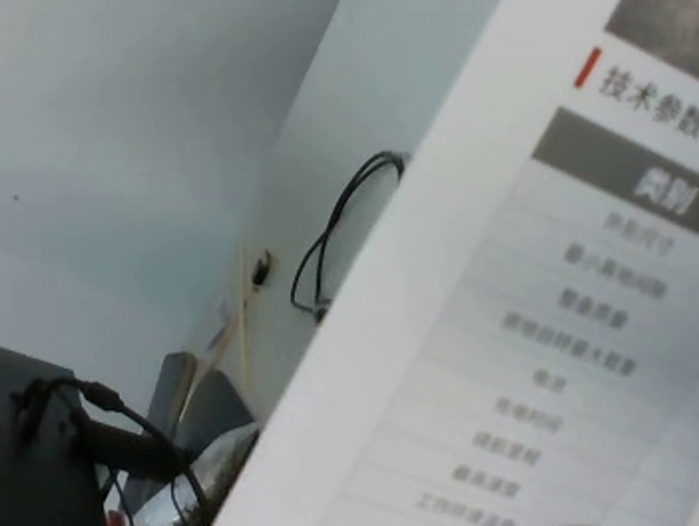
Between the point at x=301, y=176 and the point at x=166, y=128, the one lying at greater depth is the point at x=166, y=128.
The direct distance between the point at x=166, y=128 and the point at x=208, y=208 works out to 0.11 meters.
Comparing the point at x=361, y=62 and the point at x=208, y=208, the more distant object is the point at x=208, y=208.
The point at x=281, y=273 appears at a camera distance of 1.05 meters.
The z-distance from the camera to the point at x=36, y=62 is 1.24 meters.
